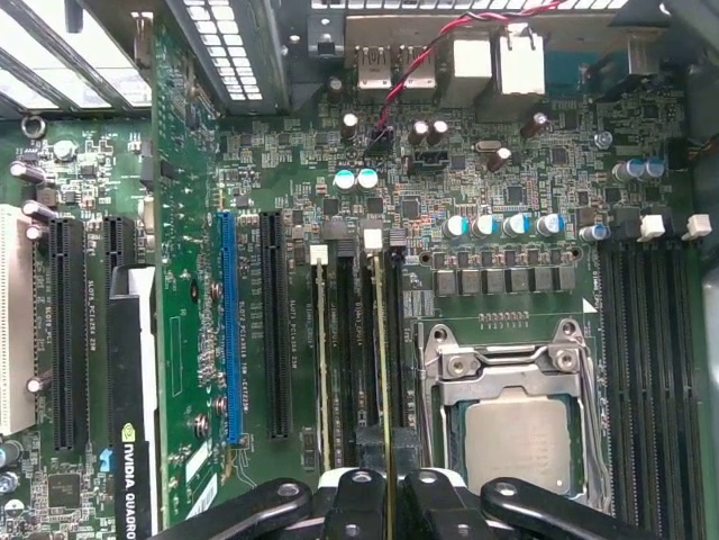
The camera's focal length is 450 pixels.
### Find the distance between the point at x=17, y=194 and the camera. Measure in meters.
0.18 m

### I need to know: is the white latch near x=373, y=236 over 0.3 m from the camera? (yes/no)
no

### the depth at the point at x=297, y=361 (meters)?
0.18 m

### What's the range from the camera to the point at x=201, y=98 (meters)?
0.15 m

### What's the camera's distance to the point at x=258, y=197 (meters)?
0.19 m

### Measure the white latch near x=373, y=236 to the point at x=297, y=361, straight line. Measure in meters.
0.06 m

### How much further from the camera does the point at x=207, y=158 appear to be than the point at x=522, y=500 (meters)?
0.06 m

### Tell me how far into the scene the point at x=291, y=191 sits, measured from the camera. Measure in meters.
0.19 m

